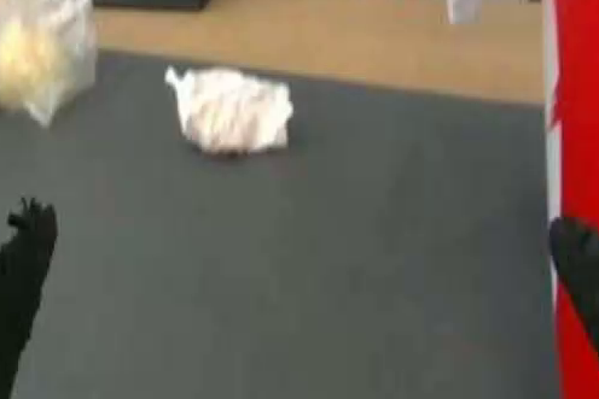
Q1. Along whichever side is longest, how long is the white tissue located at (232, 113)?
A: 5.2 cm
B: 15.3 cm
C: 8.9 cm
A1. C

